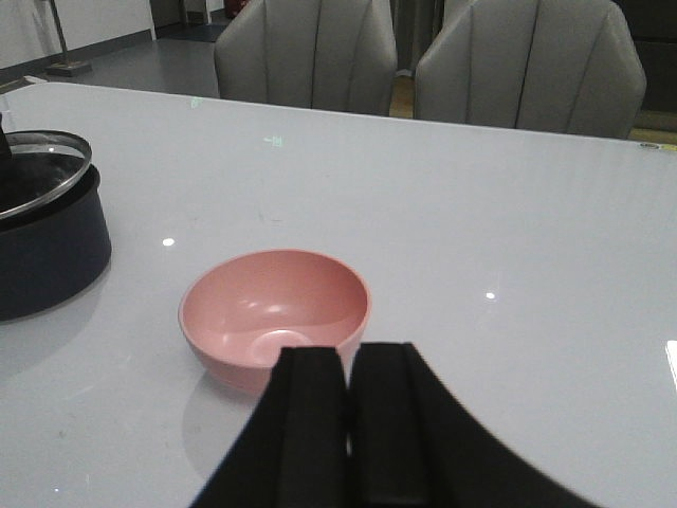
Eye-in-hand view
please estimate depth for the surface at (x=73, y=382)
(Unit: mm) -> Approx. 381 millimeters.
please estimate depth for the surface at (x=136, y=114)
(Unit: mm) -> Approx. 899 millimeters.
please estimate depth for the surface at (x=232, y=280)
(Unit: mm) -> Approx. 408 millimeters.
